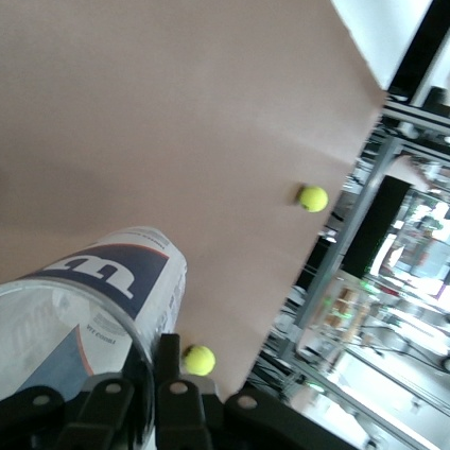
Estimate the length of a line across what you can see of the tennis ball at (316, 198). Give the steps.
Real size: about 7.2 cm
Edge pixels: (298, 198), (328, 198)
Size in the image = 328 - 298 = 30 px
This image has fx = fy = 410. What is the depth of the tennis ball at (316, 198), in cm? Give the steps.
Depth = focal length * real size / size in the image = 410 * 7.2 / 30 = 98.4 cm
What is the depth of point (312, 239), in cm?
136.3
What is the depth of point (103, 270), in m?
0.16
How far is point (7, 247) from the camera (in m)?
0.42
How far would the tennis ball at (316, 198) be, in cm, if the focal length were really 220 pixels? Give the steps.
Depth = focal length * real size / size in the image = 220 * 7.2 / 30 = 52.8 cm
